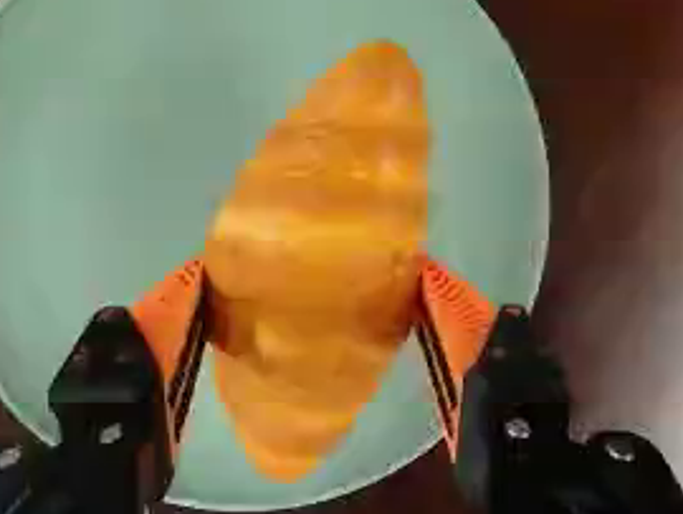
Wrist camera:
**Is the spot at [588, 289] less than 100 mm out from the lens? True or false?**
false

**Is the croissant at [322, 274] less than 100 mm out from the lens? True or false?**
false

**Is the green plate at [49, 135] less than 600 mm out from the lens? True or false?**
true

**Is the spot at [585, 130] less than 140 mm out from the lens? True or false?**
false

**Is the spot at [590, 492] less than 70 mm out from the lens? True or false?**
false

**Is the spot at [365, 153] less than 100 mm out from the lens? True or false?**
false

